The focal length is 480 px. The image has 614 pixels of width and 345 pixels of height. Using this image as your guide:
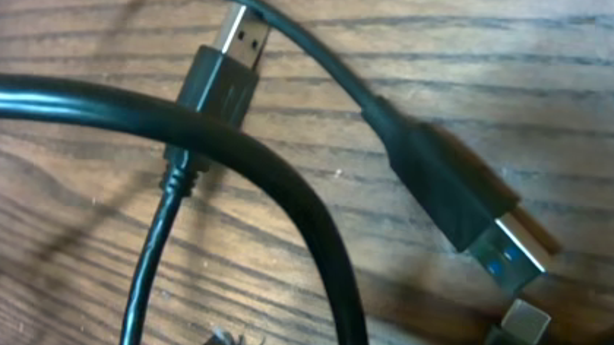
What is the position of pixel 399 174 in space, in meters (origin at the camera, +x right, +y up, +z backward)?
(0.021, -0.001, -0.105)

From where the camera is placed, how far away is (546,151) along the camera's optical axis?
9.2cm

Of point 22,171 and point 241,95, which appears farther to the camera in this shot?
point 22,171

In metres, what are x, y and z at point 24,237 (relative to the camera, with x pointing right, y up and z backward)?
(-0.096, -0.022, -0.171)

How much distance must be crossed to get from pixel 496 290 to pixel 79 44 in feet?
0.459

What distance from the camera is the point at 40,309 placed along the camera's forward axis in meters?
0.168

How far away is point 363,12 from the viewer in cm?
11.0

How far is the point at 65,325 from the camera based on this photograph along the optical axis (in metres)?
0.163

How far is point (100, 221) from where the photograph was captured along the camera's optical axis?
153mm

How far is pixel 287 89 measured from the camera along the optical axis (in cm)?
12.0

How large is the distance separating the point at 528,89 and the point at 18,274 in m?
0.173

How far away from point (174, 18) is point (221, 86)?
0.031m

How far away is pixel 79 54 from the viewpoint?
0.155 metres

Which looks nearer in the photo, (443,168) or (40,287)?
(443,168)

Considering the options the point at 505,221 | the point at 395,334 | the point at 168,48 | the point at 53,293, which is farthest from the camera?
the point at 53,293

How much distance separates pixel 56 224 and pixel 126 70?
0.188 ft

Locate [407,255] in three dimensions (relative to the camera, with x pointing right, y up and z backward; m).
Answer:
(0.023, -0.019, -0.107)

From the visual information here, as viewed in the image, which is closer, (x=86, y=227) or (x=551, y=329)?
(x=551, y=329)

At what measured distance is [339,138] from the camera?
0.374 feet

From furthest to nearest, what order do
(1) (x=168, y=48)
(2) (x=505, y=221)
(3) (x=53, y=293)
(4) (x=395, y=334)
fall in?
1. (3) (x=53, y=293)
2. (1) (x=168, y=48)
3. (4) (x=395, y=334)
4. (2) (x=505, y=221)

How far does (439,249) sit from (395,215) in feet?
0.041

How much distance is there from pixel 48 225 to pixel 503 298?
144 millimetres

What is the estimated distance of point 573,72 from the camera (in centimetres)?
8.9
